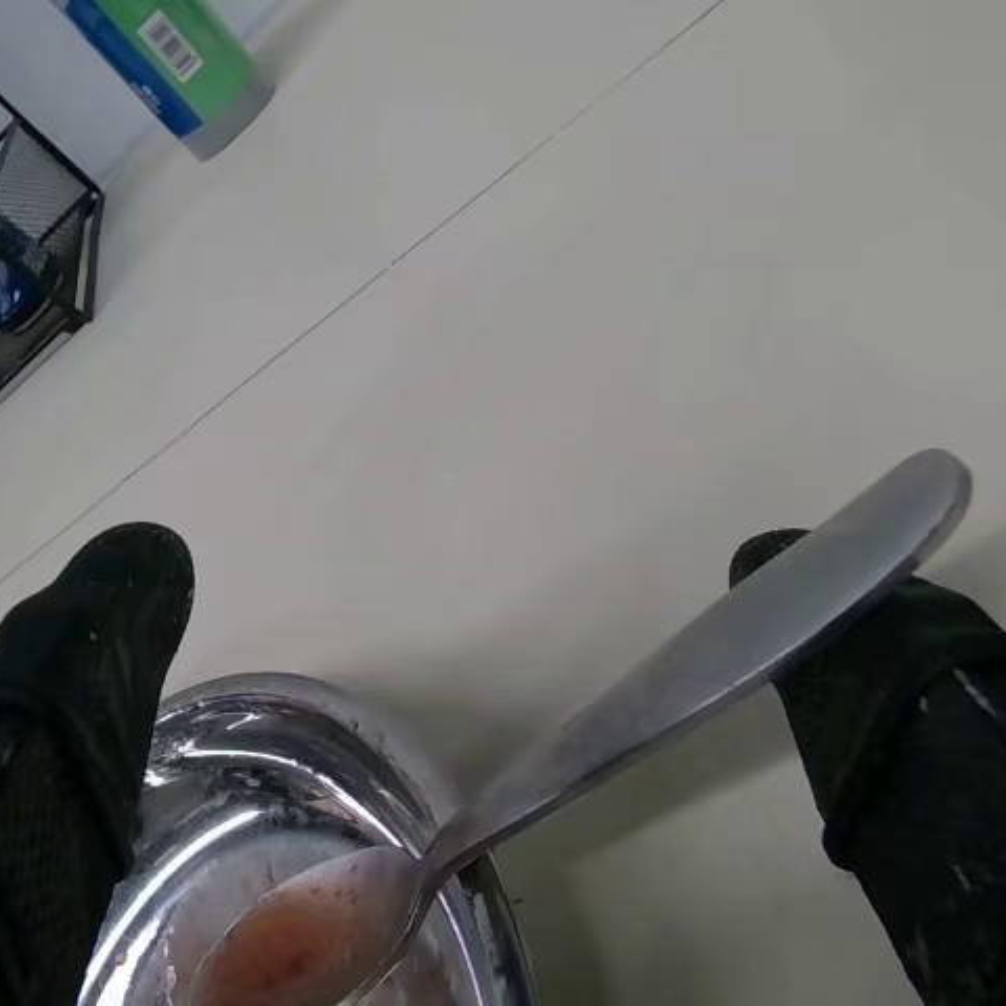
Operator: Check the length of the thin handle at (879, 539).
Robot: 7.4 centimeters
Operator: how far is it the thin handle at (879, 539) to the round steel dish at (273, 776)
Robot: 11.4 centimeters
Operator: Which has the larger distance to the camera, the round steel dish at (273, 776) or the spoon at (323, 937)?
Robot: The round steel dish
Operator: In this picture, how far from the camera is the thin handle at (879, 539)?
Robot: 7.5 centimeters
